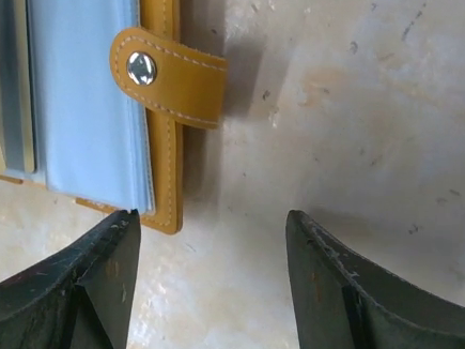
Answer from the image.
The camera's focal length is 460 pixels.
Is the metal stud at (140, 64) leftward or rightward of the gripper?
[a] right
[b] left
[b] left
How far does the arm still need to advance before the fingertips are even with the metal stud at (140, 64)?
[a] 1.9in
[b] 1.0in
[b] 1.0in
